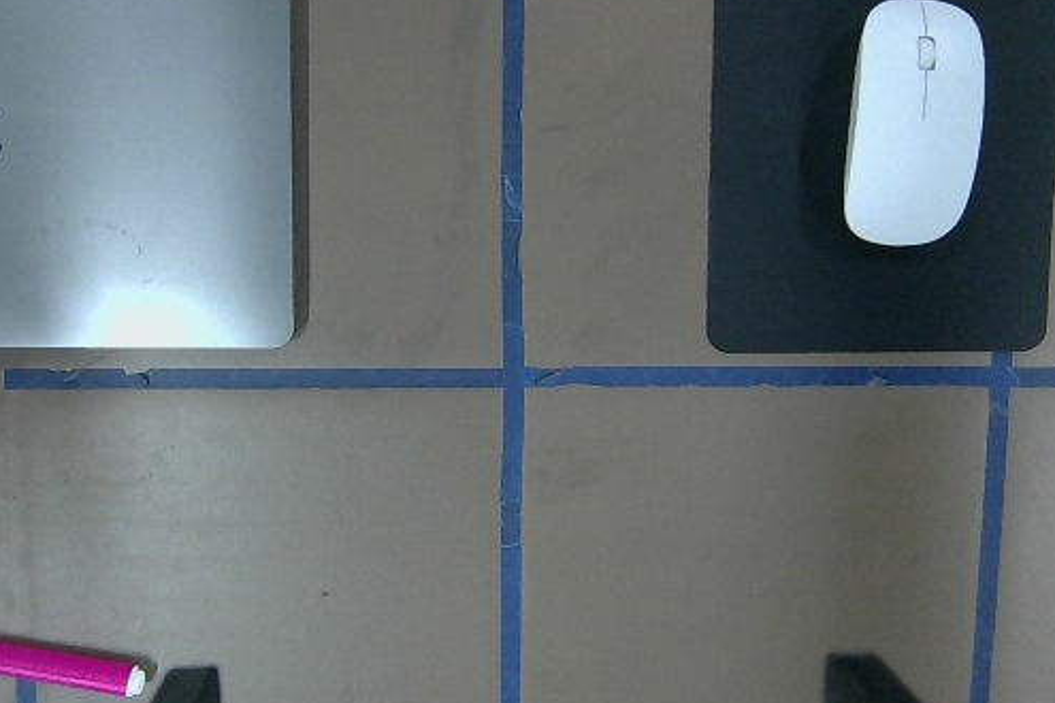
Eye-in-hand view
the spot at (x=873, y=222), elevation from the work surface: 2 cm
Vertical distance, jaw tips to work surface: 32 cm
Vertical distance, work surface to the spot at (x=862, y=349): 0 cm
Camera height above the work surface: 47 cm
